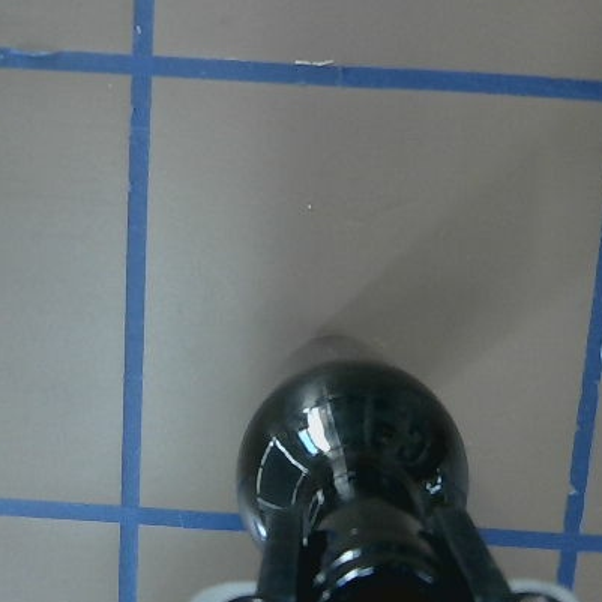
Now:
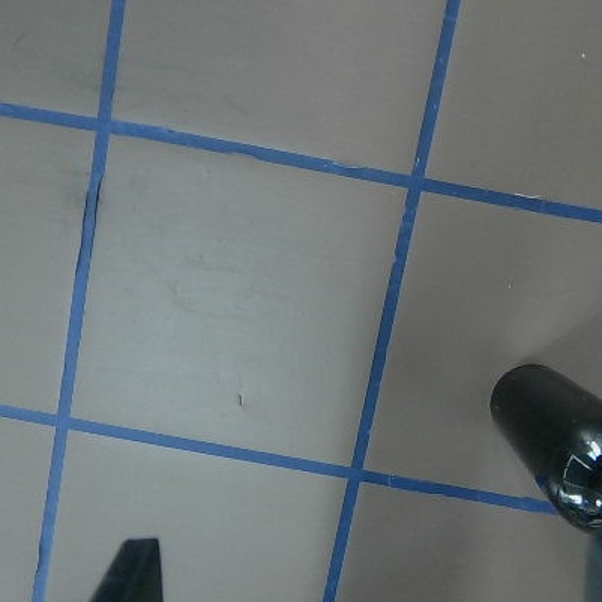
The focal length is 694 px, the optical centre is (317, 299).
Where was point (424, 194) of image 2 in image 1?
[157, 81]
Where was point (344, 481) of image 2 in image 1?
[116, 527]
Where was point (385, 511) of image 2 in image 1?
[183, 564]
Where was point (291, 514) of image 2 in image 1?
[49, 583]
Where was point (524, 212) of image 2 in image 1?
[314, 88]
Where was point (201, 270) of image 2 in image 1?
out of view
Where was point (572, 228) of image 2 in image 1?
[391, 104]
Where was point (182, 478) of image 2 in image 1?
out of view
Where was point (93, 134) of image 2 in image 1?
out of view
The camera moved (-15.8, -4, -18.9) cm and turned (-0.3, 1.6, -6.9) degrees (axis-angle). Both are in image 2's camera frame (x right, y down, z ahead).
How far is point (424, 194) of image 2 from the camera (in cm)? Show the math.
In image 1: (157, 81)
Lens distortion: small
Without the rotation = (157, 81) rotated by (0.3, -1.6, 6.9) degrees = (164, 57)
Parallax in x = 164 - 424 = -260 px
Pixels from centre = 164 - 317 = -153 px
Depth = (focal length * move right - pixels from centre * move ahead) / parallax = (694 * (-15.8) - (-153) * (-18.9)) / (-260) = (-10965.2 - 2891.7) / (-260) = -13856.9 / (-260) = 53.3 cm
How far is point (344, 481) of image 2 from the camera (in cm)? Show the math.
In image 1: (116, 527)
Lens distortion: small
Without the rotation = (116, 527) rotated by (0.3, -1.6, 6.9) degrees = (69, 498)
Parallax in x = 69 - 344 = -275 px
Pixels from centre = 69 - 317 = -248 px
Depth = (focal length * move right - pixels from centre * move ahead) / parallax = (694 * (-15.8) - (-248) * (-18.9)) / (-275) = (-10965.2 - 4687.2) / (-275) = -15652.4 / (-275) = 56.9 cm
